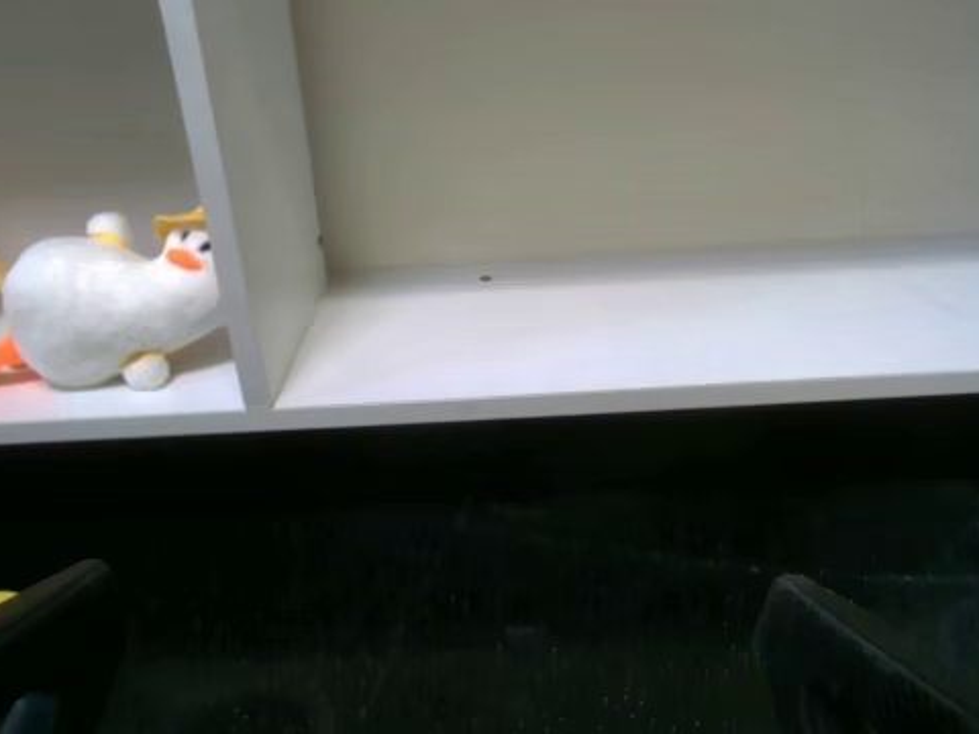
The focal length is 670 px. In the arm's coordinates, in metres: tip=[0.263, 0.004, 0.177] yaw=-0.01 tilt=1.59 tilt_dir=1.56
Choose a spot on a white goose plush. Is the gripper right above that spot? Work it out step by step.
White goose plush: at (107, 308)
Going straight down, the gripper lands: below the image
Gap right in the image ≈ -0.167 m
Gap up in the image ≈ 0.218 m
Image right, in the arm's axes = (cos(yaw), sin(yaw)) = (cos(-0.01), sin(-0.01)) = (1.000, -0.010)
Image up, in the arm's axes = (-sin(yaw), cos(yaw)) = (0.010, 1.000)
Move = gap right * image right + gap up * image up = -0.167 * (1.000, -0.010) + 0.218 * (0.010, 1.000) = (-0.165, 0.220) m
New position = tip + move = (0.263, 0.004) + (-0.165, 0.220) = (0.098, 0.224) m
Length of the move = sqrt((-0.165)^2 + 0.220^2) = 0.275 m
Lined up (within 0.02 m)? 0.275 >= 0.02, so no
